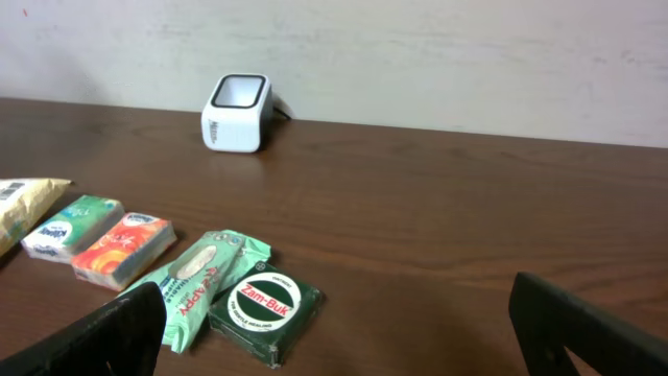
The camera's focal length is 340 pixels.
From the camera, how far is the mint-green packet seen at [214, 262]?
(A) 28.2 cm
(B) 50.0 cm
(C) 88.4 cm
A
Is the mint-green packet seen at [214, 262] to your left, gripper-wise?
(A) No
(B) Yes
B
